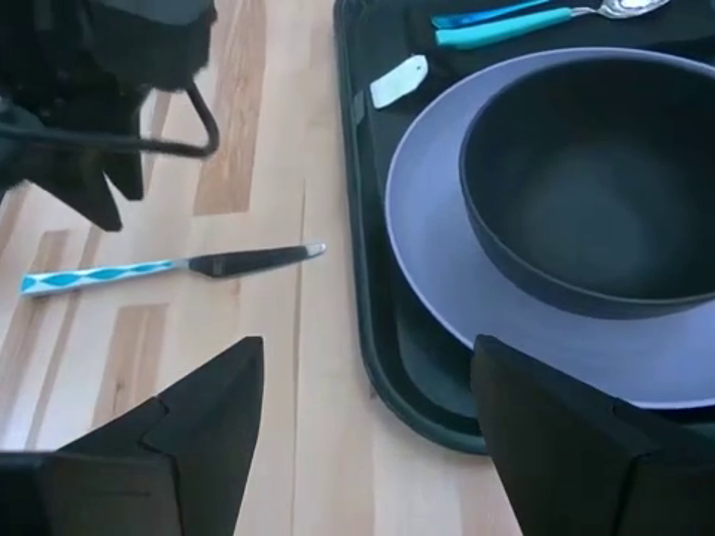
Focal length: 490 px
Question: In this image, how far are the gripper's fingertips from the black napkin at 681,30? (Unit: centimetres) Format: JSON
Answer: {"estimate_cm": 44}

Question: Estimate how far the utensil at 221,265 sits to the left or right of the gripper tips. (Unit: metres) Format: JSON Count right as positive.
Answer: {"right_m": -0.08}

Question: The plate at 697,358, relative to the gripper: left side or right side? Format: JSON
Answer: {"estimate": "right"}

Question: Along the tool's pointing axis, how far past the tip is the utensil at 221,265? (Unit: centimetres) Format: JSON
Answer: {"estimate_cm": 23}

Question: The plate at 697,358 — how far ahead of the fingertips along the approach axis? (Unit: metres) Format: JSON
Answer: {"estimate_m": 0.12}

